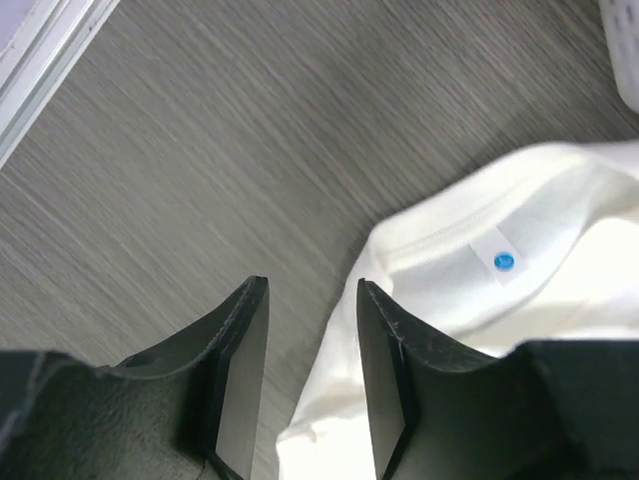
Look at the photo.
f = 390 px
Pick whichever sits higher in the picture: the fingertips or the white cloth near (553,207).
the white cloth near (553,207)
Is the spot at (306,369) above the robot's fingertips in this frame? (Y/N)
N
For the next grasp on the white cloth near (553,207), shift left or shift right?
right
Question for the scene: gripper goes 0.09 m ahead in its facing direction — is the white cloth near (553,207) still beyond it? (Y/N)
N
